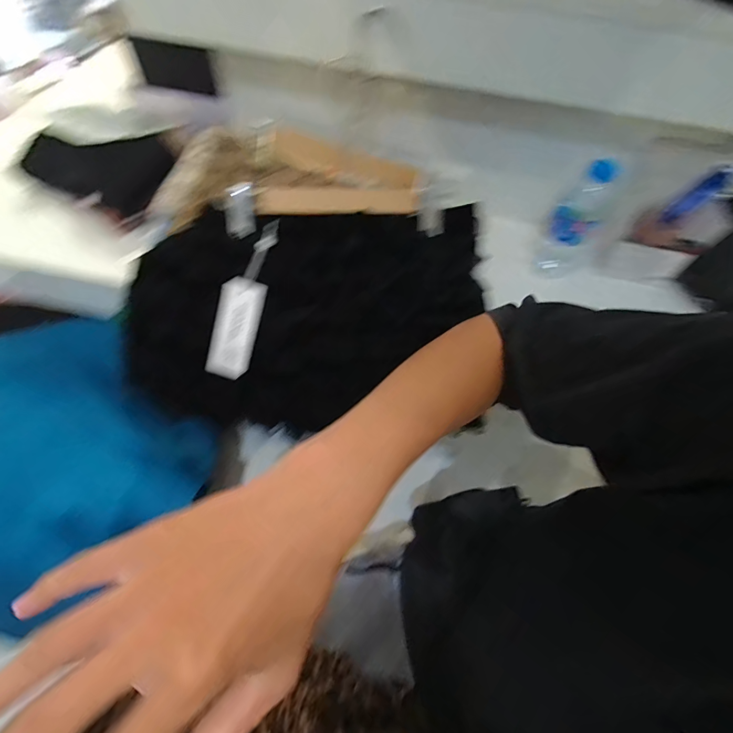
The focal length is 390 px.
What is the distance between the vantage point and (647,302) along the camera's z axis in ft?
1.98

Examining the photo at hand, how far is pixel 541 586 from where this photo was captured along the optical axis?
45.5cm

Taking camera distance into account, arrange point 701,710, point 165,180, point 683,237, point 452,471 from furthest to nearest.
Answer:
point 452,471 → point 165,180 → point 683,237 → point 701,710

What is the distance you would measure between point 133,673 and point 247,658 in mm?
43

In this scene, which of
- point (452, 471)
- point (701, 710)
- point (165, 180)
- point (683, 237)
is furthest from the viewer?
point (452, 471)

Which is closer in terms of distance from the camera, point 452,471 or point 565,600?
point 565,600

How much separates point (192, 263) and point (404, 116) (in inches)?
14.74

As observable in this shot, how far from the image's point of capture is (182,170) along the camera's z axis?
0.58 m

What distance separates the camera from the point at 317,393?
1.669 feet

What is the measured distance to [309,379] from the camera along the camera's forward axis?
509mm

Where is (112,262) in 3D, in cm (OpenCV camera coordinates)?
(-37.2, -15.3, 57.7)

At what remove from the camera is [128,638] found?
159 millimetres

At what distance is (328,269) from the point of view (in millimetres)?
488

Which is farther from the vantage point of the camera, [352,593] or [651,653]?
[352,593]

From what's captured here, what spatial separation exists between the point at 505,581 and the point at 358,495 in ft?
1.18

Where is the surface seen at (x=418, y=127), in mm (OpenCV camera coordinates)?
(78, -359, 592)

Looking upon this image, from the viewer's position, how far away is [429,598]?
1.533ft

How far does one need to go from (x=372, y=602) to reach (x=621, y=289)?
57.6cm

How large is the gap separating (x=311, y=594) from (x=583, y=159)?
2.092ft

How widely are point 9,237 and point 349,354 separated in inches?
22.67

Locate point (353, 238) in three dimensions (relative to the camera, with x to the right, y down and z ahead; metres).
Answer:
(-0.016, -0.161, 0.495)

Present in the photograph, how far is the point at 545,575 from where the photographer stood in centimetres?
45.7

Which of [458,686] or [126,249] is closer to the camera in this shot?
[458,686]
